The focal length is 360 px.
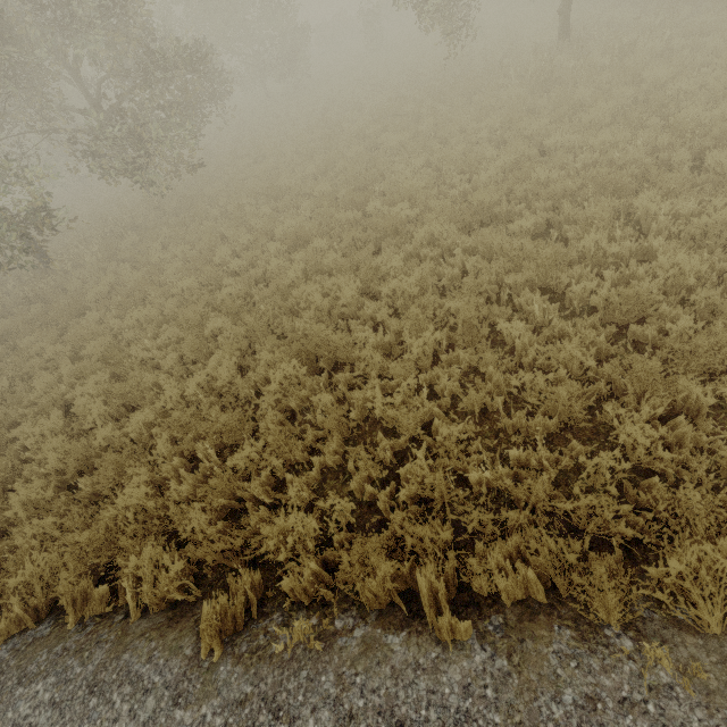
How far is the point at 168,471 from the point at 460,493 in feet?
13.5

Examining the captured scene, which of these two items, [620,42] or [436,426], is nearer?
[436,426]

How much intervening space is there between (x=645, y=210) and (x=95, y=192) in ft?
95.0

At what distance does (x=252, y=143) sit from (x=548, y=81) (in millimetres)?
13176

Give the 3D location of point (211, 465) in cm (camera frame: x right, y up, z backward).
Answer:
(-205, -137, -491)

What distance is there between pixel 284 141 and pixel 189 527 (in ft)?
64.1

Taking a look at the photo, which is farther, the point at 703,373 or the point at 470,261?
the point at 470,261

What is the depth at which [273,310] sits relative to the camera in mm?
7543

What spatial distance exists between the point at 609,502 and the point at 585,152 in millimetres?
7439

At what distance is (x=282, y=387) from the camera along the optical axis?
589 centimetres

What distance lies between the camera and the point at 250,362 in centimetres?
664

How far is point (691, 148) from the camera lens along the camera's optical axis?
6.90 meters

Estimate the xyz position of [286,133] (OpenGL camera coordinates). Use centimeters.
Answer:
(-379, 1137, -1797)

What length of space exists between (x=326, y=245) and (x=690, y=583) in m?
7.96

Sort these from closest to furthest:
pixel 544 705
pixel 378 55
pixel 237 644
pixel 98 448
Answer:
1. pixel 544 705
2. pixel 237 644
3. pixel 98 448
4. pixel 378 55

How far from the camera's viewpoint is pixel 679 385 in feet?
11.7

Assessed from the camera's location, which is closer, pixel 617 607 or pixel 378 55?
pixel 617 607

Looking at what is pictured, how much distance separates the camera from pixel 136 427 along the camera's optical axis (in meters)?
6.19

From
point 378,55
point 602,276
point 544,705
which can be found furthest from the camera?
point 378,55

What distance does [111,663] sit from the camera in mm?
3607

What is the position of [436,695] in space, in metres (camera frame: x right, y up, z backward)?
(0.54, -2.46, -2.69)

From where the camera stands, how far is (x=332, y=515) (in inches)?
174

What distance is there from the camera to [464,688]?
2.68 metres
